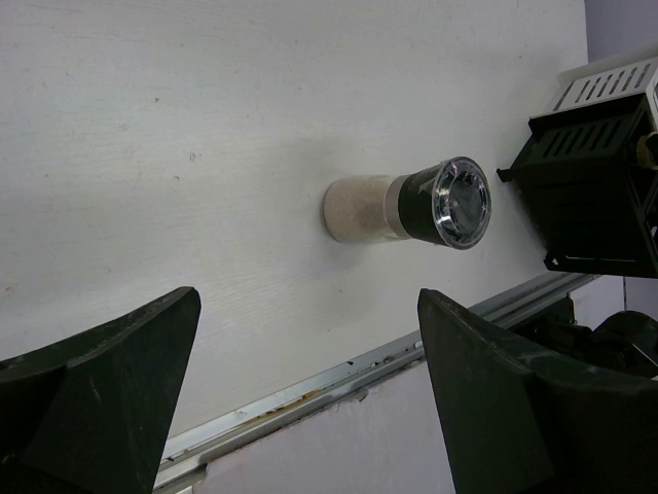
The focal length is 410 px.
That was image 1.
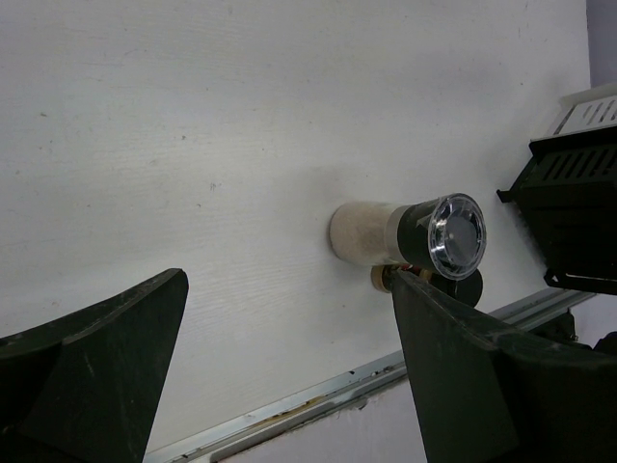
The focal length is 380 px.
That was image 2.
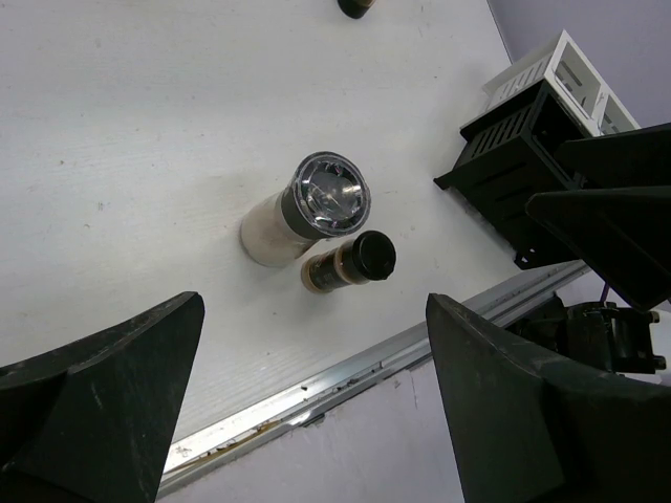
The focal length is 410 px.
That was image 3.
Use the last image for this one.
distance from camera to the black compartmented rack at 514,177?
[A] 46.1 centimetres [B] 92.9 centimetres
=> [A] 46.1 centimetres
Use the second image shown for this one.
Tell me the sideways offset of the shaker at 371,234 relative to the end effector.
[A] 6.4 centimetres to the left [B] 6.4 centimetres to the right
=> [B] 6.4 centimetres to the right
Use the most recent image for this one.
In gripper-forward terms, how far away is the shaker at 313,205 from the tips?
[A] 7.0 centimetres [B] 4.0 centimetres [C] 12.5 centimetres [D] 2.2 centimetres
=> [C] 12.5 centimetres
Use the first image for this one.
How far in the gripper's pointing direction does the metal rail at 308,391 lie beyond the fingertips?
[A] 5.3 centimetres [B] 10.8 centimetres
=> [A] 5.3 centimetres
